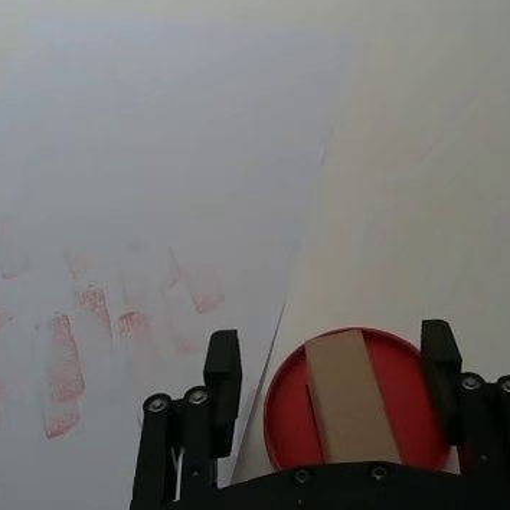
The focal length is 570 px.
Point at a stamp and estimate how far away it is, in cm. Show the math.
Pixel: (352, 401)
Opposite edges: (312, 409), (381, 393)
Size in the image = √((381 - 312)² + (409 - 393)²) = 71 px
Physical size ≈ 1.9 cm
Distance from the camera = focal length × physical size / size in the image = 570 × 1.9 / 71 = 15.3 cm
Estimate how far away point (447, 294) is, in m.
0.243
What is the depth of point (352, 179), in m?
0.289
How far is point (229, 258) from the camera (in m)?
0.258
